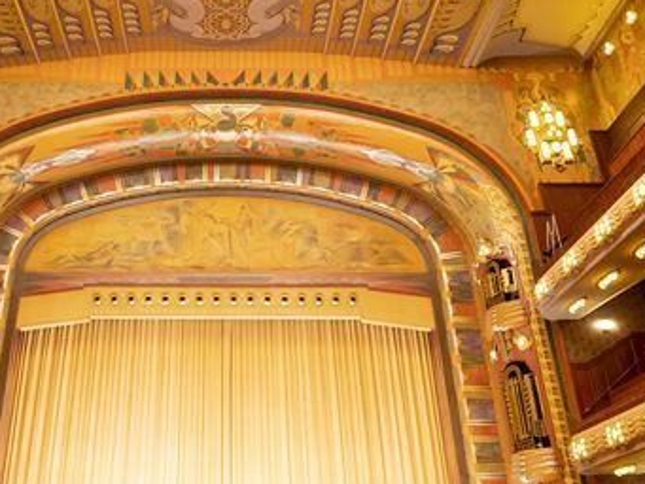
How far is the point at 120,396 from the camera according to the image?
1363 cm

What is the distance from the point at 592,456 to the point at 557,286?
2619mm

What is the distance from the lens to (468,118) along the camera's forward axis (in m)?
13.5

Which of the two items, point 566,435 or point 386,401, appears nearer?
point 566,435

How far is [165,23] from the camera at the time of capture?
12.7 metres

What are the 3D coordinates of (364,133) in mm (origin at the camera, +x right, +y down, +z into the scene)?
(753, -2142, 13823)

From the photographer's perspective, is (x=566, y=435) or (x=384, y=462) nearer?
(x=566, y=435)

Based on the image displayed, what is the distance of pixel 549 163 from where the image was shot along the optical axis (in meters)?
13.1

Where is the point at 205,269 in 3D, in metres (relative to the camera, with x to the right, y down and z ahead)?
(-2.54, 0.59, 14.31)

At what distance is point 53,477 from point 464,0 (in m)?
11.8

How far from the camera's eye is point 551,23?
13.6 m

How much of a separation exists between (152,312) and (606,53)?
10097mm

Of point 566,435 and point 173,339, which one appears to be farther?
point 173,339

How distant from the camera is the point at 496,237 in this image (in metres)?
13.3

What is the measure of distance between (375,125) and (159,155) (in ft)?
14.9

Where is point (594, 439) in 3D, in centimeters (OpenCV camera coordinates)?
(391, 291, 1049)

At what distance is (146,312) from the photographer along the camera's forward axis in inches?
534

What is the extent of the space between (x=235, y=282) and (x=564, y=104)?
726 centimetres

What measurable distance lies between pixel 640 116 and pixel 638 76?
0.78m

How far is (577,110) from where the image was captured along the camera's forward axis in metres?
13.8

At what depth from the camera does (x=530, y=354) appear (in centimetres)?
1190
